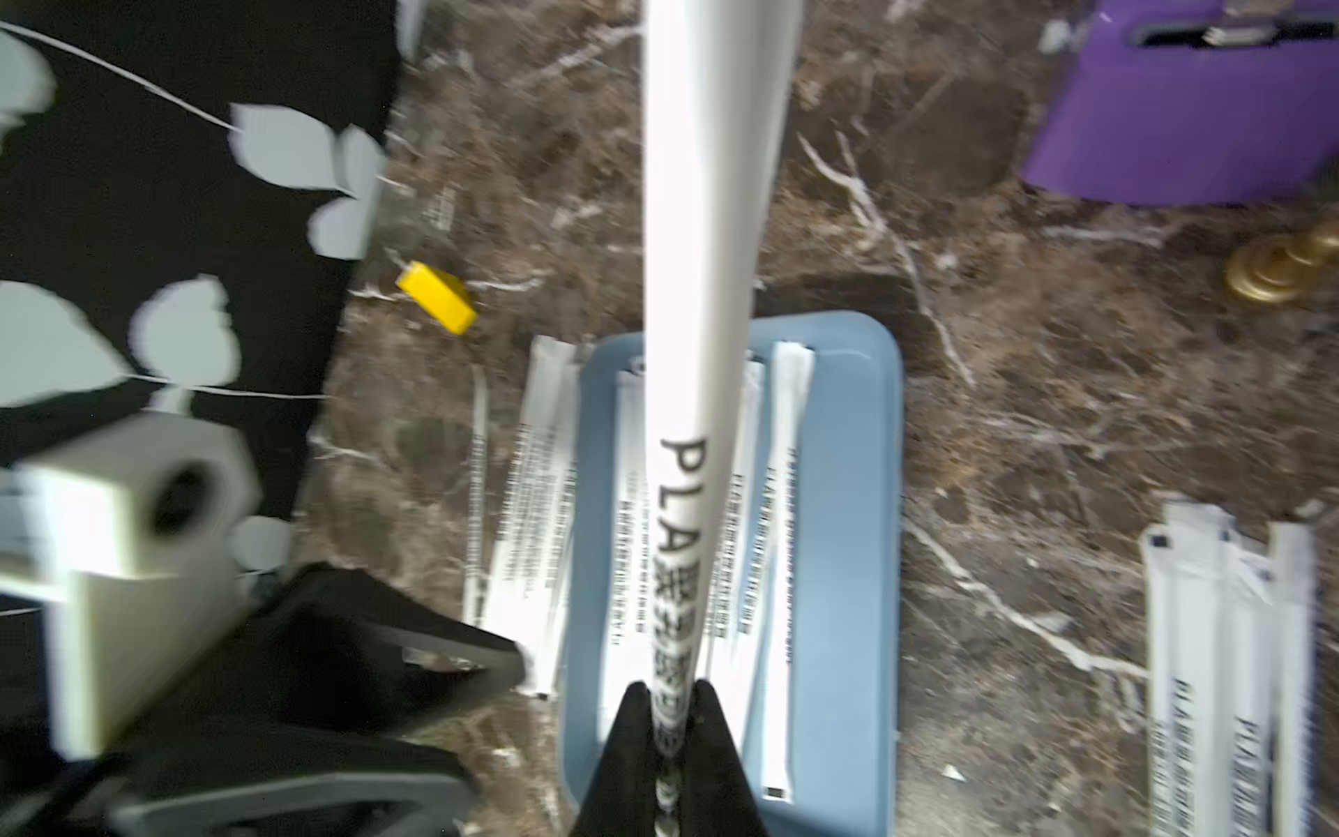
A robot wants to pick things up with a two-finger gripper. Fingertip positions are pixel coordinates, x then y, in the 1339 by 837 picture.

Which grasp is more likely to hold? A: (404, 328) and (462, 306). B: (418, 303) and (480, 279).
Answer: B

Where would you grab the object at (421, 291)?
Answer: [[434, 326], [465, 282]]

